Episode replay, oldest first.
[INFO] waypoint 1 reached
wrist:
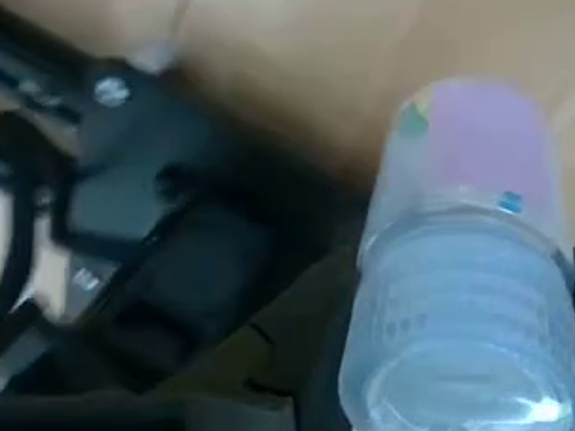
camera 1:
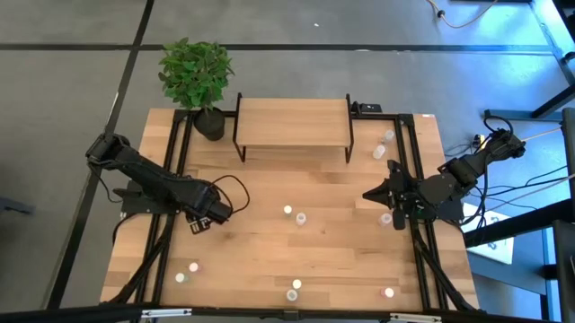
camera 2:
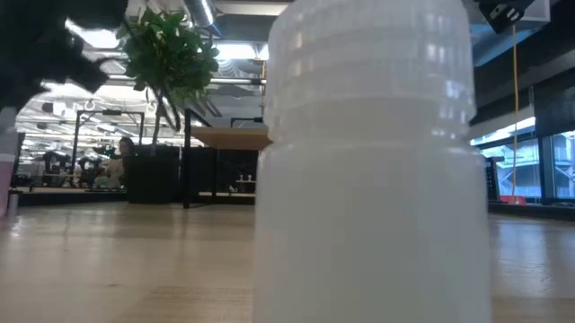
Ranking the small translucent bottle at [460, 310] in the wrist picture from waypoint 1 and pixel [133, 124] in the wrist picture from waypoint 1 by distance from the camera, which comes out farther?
Pixel [133, 124] in the wrist picture from waypoint 1.
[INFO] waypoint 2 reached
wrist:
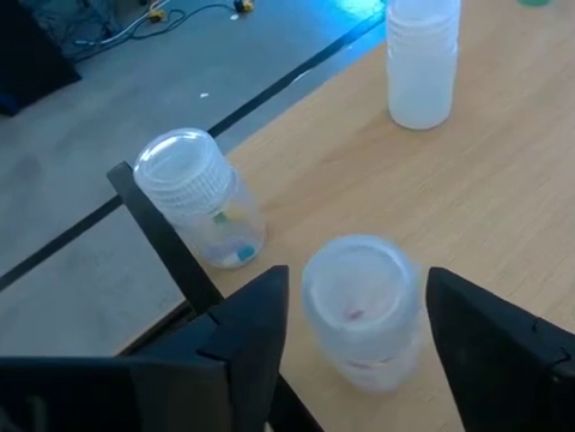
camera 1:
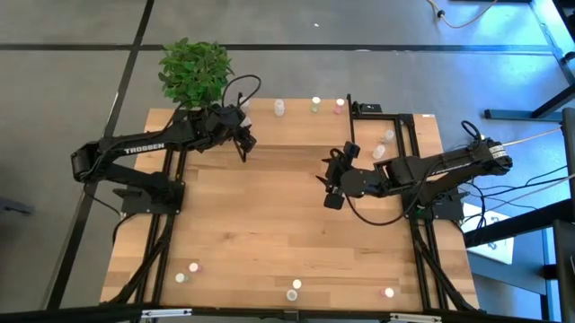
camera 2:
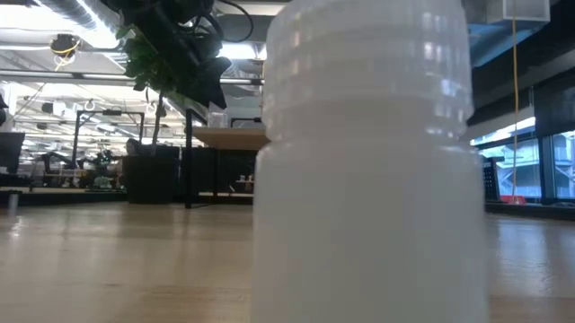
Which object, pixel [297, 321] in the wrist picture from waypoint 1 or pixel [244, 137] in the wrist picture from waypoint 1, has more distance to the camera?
I'd go with pixel [244, 137] in the wrist picture from waypoint 1.
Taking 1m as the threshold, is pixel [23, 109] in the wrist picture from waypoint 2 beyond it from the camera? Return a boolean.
True
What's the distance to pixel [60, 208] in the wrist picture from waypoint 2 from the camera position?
Its depth is about 1.734m.
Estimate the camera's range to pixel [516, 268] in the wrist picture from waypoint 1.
Roughly 0.078m.
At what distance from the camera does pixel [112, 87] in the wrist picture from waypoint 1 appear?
It's 0.204m away.
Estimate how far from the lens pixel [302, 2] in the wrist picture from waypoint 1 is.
The camera is 0.182m from pixel [302, 2] in the wrist picture from waypoint 1.
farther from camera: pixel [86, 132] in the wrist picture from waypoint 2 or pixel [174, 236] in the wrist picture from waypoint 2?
Pixel [86, 132] in the wrist picture from waypoint 2 is the more distant one.
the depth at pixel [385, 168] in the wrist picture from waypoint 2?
The camera is 0.194m from pixel [385, 168] in the wrist picture from waypoint 2.
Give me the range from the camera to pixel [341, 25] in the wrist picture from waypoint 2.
2.004m or so.
